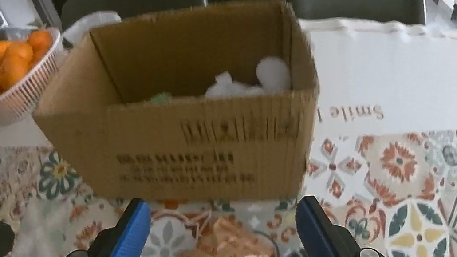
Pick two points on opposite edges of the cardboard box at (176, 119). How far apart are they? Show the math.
Physical span ~ 20.4 cm
Opposite edges: (174, 10), (178, 202)
Apparent span = sqrt((178 - 174)**2 + (202 - 10)**2) = 192 px
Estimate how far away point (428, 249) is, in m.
0.21
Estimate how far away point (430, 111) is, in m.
0.32
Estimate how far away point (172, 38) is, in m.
0.29
